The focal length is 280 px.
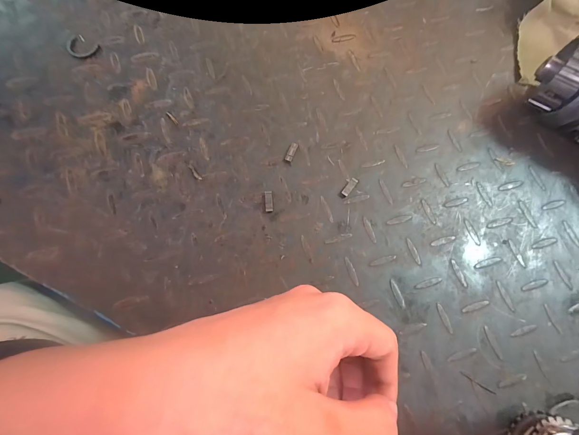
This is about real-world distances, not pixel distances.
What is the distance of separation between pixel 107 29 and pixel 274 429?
0.362 m

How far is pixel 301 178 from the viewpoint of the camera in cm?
24.1

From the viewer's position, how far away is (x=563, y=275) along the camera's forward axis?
0.229 m

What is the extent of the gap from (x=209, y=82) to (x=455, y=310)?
292 millimetres

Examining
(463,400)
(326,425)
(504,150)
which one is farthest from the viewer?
(504,150)

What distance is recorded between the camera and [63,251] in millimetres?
211

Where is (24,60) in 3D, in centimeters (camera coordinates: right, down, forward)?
(-25.2, -14.9, 26.2)

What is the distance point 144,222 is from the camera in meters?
0.223

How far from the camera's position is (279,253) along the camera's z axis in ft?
0.723

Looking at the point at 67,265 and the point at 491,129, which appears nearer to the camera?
the point at 67,265

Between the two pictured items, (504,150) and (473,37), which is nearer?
(504,150)

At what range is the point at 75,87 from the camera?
0.255 m

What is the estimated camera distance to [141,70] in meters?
0.262

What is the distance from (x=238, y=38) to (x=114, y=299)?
0.264 metres

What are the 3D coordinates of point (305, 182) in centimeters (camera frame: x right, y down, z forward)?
(1.4, -3.0, 23.9)

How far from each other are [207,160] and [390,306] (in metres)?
0.193

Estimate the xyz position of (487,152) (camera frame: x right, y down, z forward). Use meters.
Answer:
(0.185, -0.061, 0.257)

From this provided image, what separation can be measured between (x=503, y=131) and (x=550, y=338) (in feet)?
0.603

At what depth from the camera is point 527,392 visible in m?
0.202

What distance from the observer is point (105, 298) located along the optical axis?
204 mm

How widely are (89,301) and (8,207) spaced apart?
10.8 centimetres

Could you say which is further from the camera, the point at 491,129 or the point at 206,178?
the point at 491,129

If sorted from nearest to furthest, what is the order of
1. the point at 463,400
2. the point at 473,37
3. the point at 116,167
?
the point at 463,400
the point at 116,167
the point at 473,37
